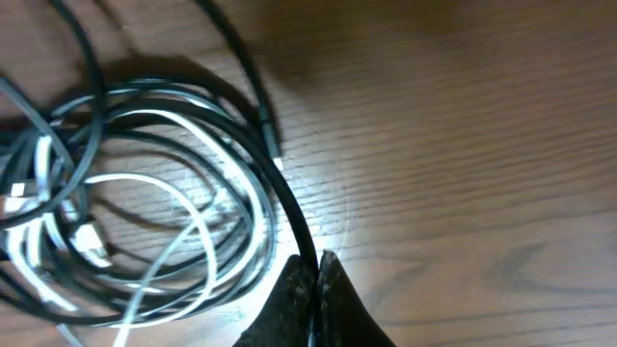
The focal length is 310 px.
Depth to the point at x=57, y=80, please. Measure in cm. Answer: 14 cm
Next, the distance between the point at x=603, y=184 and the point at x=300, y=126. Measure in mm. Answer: 181 mm
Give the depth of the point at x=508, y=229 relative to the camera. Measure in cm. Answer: 19 cm
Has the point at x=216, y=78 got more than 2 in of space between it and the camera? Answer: yes
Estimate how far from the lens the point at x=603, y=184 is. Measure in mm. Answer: 182 mm
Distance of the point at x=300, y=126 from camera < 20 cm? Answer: yes
